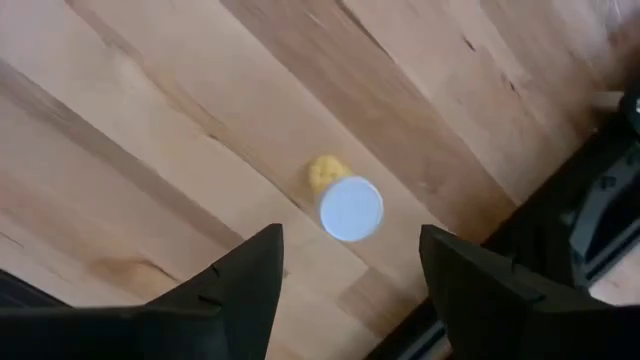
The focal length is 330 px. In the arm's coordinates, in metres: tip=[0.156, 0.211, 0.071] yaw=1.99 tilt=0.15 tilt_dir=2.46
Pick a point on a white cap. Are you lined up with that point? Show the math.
White cap: at (348, 204)
Where the gripper would land: (342, 210)
Error right in the image ≈ 0.003 m
Error up in the image ≈ 0.003 m
Image right, in the arm's axes = (cos(yaw), sin(yaw)) = (cos(1.99), sin(1.99)) = (-0.407, 0.913)
Image up, in the arm's axes = (-sin(yaw), cos(yaw)) = (-0.913, -0.407)
Move = error right · image right + error up · image up = 0.003 · (-0.407, 0.913) + 0.003 · (-0.913, -0.407) = (-0.004, 0.002) m
Goal = tip + move = (0.156, 0.211) + (-0.004, 0.002) = (0.152, 0.213) m
Distance to move = √((-0.004)² + 0.002²) = 0.004 m
Lined up (within 0.02 m)? 0.004 < 0.02, so yes
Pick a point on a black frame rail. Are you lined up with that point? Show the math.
Black frame rail: at (591, 200)
Where the gripper would land: (342, 210)
Error right in the image ≈ 0.156 m
Error up in the image ≈ -0.015 m, ignoring height (the point only appears above the landing spot because of the viewpoint)
Image right, in the arm's axes = (cos(yaw), sin(yaw)) = (cos(1.99), sin(1.99)) = (-0.407, 0.913)
Image up, in the arm's axes = (-sin(yaw), cos(yaw)) = (-0.913, -0.407)
Move = error right · image right + error up · image up = 0.156 · (-0.407, 0.913) + (-0.015) · (-0.913, -0.407) = (-0.050, 0.149) m
Goal = tip + move = (0.156, 0.211) + (-0.050, 0.149) = (0.106, 0.360) m
Distance to move = √((-0.050)² + 0.149²) = 0.157 m
Lined up (within 0.02 m)? 0.157 ≥ 0.02, so no
